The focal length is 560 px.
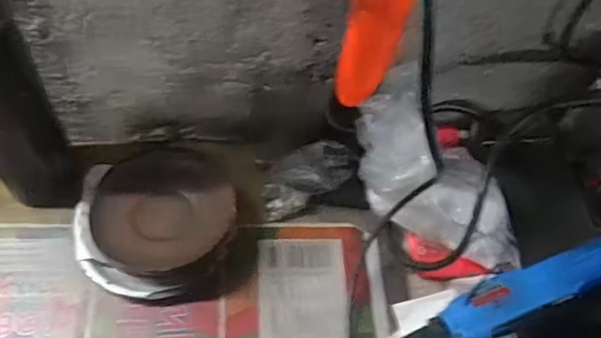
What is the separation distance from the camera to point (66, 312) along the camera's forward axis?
0.426 meters

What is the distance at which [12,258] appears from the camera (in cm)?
44.4

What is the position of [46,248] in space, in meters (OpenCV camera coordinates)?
(-0.215, 0.067, 0.453)

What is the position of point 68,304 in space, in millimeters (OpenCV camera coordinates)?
(-186, 109, 429)

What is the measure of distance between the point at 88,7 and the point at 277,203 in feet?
0.718

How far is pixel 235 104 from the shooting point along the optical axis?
495 millimetres

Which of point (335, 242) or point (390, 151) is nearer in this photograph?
point (390, 151)

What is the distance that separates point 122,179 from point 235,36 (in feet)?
0.492

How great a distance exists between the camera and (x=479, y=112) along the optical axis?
0.538 meters

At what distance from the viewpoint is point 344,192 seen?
19.44 inches

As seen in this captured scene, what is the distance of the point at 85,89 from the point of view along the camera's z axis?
18.47 inches

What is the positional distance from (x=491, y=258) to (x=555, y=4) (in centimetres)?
20.1

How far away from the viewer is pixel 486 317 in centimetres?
40.1

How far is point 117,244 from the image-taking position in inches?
16.53

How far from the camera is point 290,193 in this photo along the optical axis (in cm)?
48.9

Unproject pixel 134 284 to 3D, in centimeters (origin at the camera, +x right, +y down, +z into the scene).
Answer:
(-13.3, 9.3, 43.5)

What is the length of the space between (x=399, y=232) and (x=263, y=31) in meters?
0.205

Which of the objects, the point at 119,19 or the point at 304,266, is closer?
the point at 119,19

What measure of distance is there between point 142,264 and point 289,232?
13.3 centimetres

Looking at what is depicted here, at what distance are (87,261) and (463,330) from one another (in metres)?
0.293
